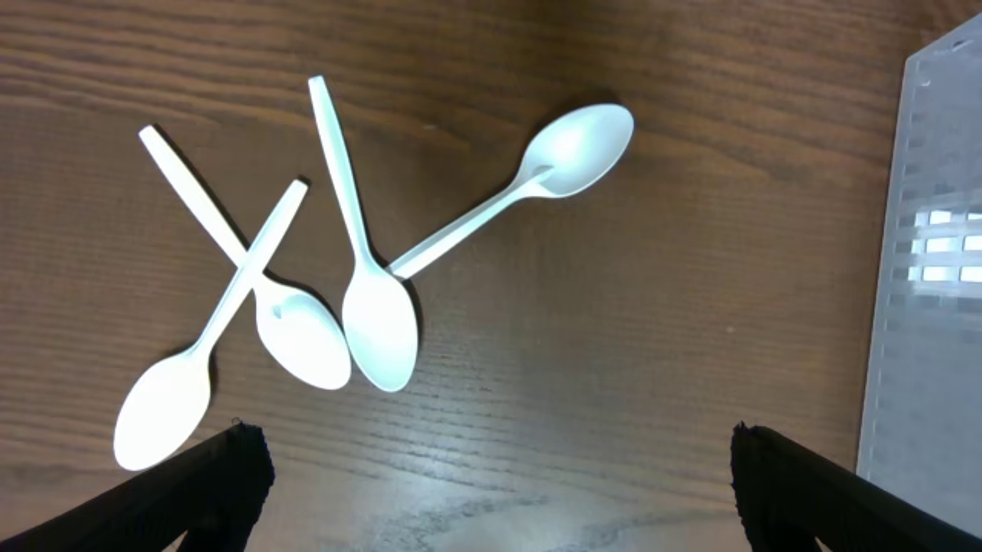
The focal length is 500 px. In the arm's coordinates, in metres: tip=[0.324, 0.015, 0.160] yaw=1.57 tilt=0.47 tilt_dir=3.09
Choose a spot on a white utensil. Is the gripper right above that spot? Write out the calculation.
White utensil: at (164, 405)
Spot straight below the gripper: (484, 344)
Offset right in the image ≈ -0.165 m
Offset up in the image ≈ -0.032 m
Image right, in the arm's axes = (cos(yaw), sin(yaw)) = (cos(1.57), sin(1.57)) = (0.001, 1.000)
Image up, in the arm's axes = (-sin(yaw), cos(yaw)) = (-1.000, 0.001)
Move = offset right * image right + offset up * image up = -0.165 * (0.001, 1.000) + (-0.032) * (-1.000, 0.001) = (0.032, -0.165) m
Target = tip + move = (0.324, 0.015) + (0.032, -0.165) = (0.356, -0.150) m
Distance to move = sqrt(0.032^2 + (-0.165)^2) = 0.168 m
Lined up (within 0.02 m)? 0.168 >= 0.02, so no
